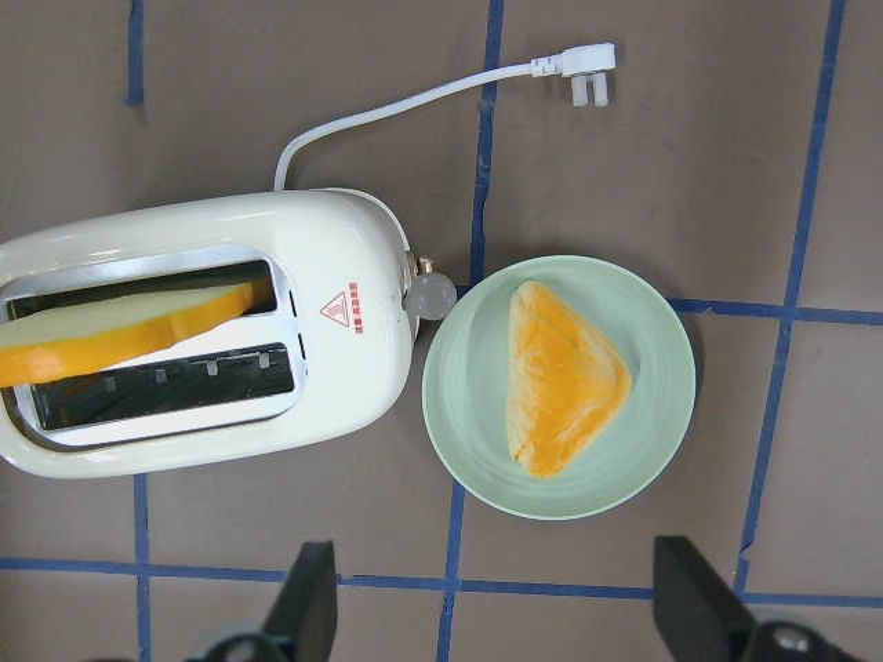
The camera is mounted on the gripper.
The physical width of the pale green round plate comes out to eight inches.
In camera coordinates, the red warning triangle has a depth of twelve inches.
